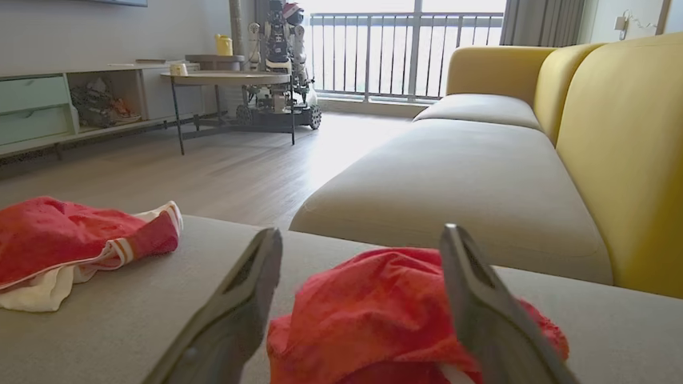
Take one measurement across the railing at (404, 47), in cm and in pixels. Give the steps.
True size ≈ 78.0 cm
Edge pixels: (404, 13), (404, 99)
Size in the image = 99 − 13 = 86 px
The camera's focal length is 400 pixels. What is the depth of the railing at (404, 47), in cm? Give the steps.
Distance from the camera = focal length × true size ÷ size in the image = 400 × 78.0 ÷ 86 = 362.8 cm
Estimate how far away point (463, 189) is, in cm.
77.9
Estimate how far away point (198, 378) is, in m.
0.064
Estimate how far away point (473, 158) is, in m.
1.007
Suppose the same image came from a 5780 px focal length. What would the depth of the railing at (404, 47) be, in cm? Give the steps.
Distance from the camera = focal length × true size ÷ size in the image = 5780 × 78.0 ÷ 86 = 5242.3 cm
